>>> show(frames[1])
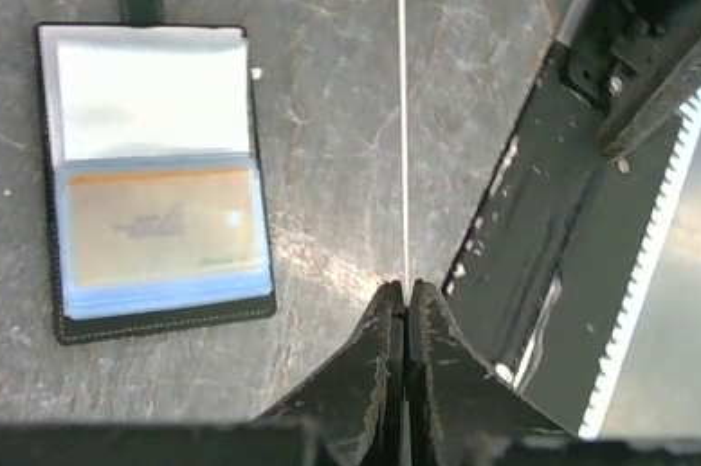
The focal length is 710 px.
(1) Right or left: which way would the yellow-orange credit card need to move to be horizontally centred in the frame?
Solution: Right.
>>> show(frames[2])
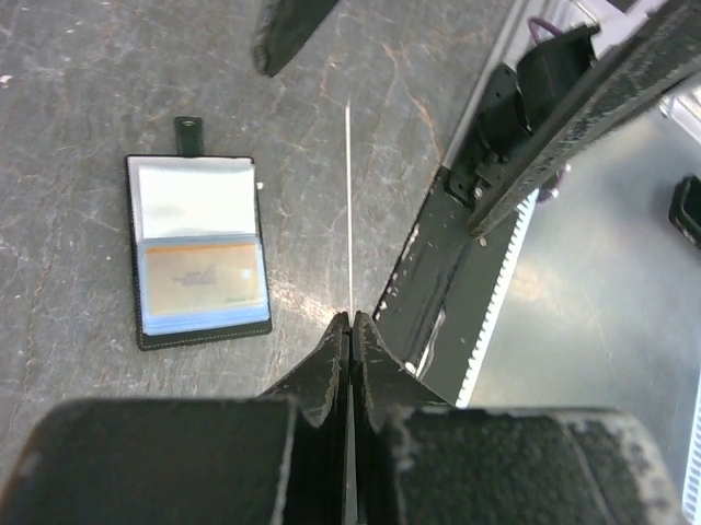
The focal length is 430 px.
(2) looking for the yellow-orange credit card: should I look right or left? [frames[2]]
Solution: Left.
